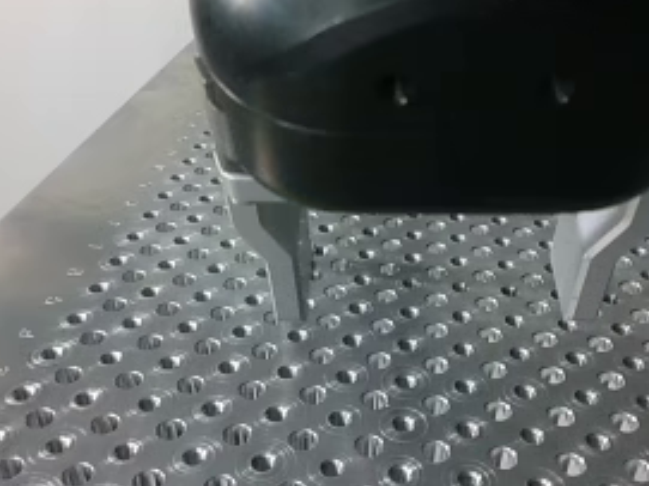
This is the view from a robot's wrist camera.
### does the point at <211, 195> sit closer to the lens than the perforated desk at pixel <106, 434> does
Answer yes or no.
no

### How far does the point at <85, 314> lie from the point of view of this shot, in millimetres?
about 273 mm

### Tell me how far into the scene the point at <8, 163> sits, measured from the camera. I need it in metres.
about 1.403 m

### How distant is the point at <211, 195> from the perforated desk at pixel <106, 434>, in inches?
about 6.2 in

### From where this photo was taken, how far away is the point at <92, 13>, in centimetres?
about 121.7 cm

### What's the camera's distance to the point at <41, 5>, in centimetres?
about 122.2 cm

